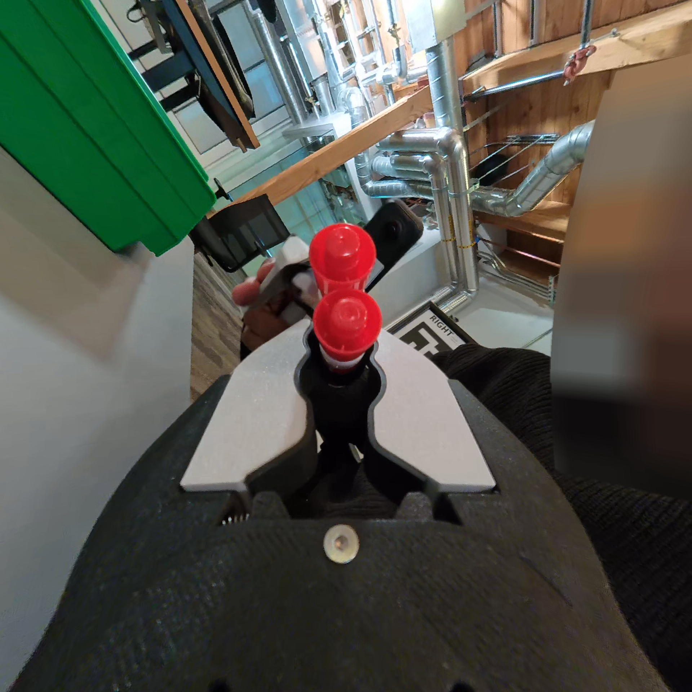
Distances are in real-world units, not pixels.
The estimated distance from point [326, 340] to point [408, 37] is 332.1 cm.
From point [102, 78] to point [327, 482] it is 39.8 cm.
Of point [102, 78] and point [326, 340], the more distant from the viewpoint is point [102, 78].
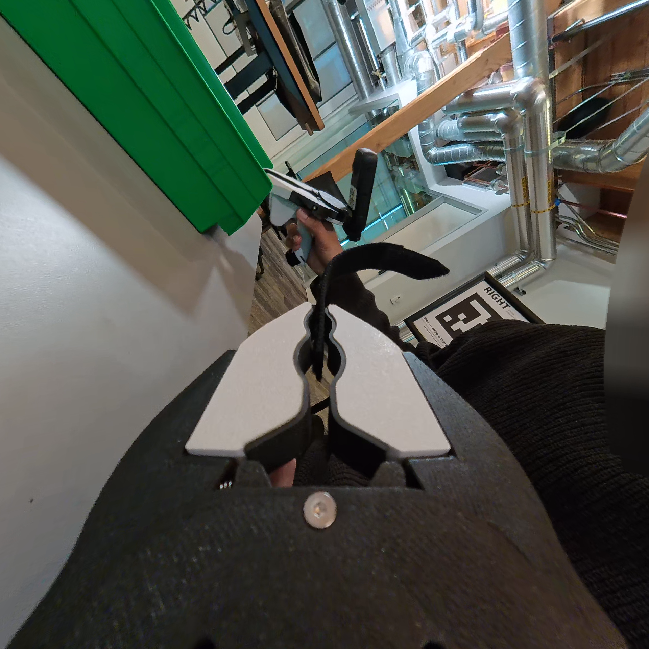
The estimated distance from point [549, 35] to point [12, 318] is 354.5 cm.
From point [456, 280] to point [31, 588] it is 361.9 cm.
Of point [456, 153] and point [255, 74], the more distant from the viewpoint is point [456, 153].
